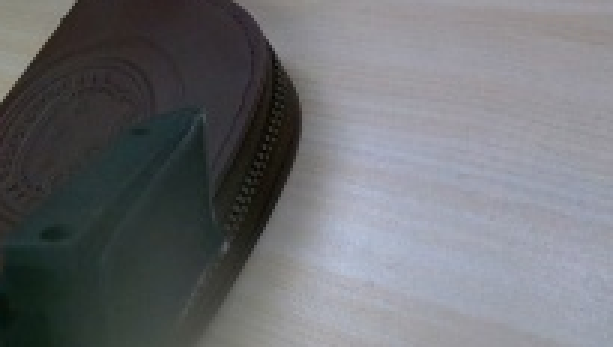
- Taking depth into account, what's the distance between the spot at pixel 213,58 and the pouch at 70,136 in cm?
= 4.2
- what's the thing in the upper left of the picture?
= it's a dark brown zipped pouch with a round embossed design.
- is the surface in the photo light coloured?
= yes, it's a pale wood look
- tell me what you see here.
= a dark green gripper part is in front of a brown zipped case lying on a light wood-grain surface.
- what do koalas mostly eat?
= koalas mostly eat eucalyptus leaves.
